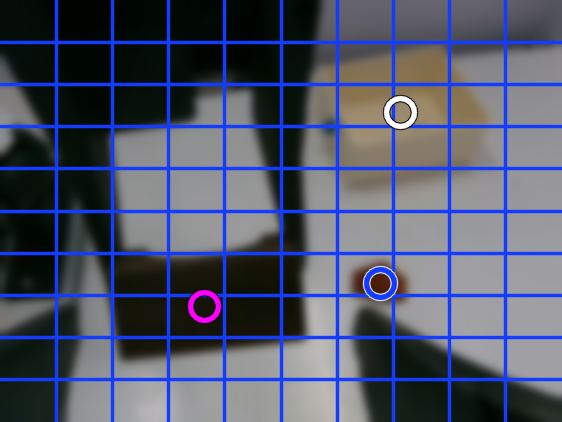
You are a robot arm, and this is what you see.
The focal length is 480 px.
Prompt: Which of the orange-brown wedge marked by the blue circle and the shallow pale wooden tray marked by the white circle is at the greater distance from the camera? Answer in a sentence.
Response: In terms of distance to the camera, between the orange-brown wedge marked by the blue circle and the shallow pale wooden tray marked by the white circle the larger belongs to the shallow pale wooden tray.

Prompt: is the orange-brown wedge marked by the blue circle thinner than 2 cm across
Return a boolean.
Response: false

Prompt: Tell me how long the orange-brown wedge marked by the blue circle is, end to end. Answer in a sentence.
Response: A ruler laid along the orange-brown wedge marked by the blue circle would read about 6.0 cm.

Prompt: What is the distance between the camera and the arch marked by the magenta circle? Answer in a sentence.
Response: The arch marked by the magenta circle is at a depth of 14.9 cm.

